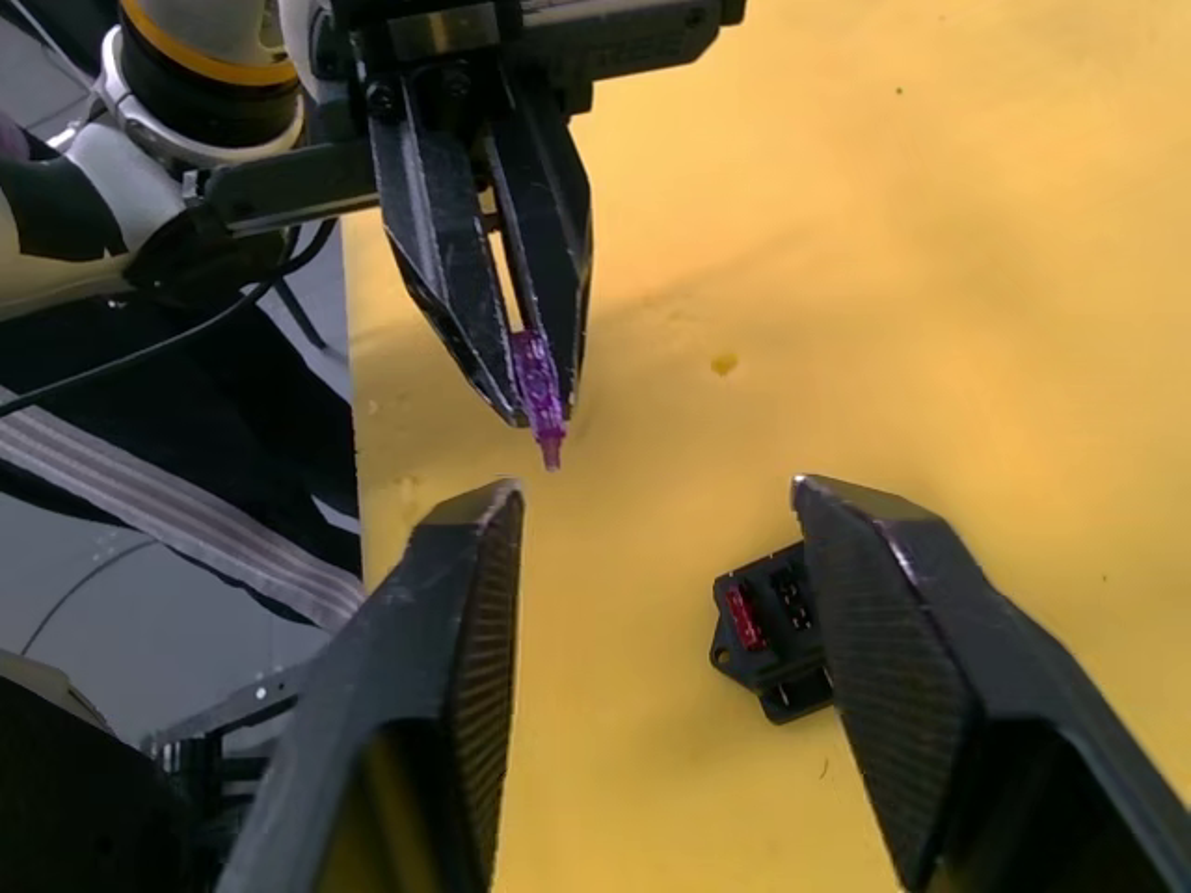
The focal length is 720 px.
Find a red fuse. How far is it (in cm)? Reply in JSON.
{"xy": [747, 624], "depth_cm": 22.8}
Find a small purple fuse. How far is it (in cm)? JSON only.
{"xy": [535, 371], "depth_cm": 11.0}
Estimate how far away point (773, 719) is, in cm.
23.3
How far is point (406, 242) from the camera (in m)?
0.122
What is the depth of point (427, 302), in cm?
11.9
